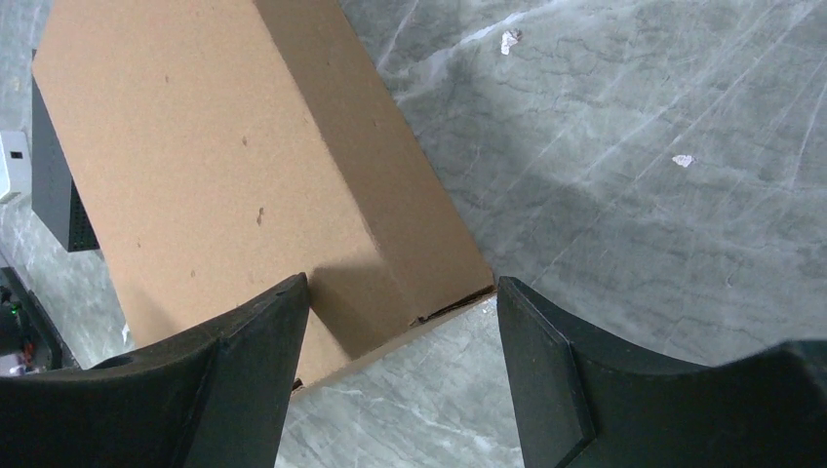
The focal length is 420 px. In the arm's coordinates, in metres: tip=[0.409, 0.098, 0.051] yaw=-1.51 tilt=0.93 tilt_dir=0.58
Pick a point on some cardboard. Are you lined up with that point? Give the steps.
Cardboard: at (254, 173)
Where the gripper would land, going straight down: (404, 285)
Gap right in the image: about -0.052 m
Gap up in the image: about 0.039 m
Image right, in the arm's axes = (cos(yaw), sin(yaw)) = (cos(-1.51), sin(-1.51)) = (0.061, -0.998)
Image up, in the arm's axes = (-sin(yaw), cos(yaw)) = (0.998, 0.061)
Move = gap right * image right + gap up * image up = -0.052 * (0.061, -0.998) + 0.039 * (0.998, 0.061) = (0.036, 0.054) m
New position = tip + move = (0.409, 0.098) + (0.036, 0.054) = (0.445, 0.152) m
Distance to move = sqrt(0.036^2 + 0.054^2) = 0.065 m
Lined up (within 0.02 m)? 0.065 >= 0.02, so no
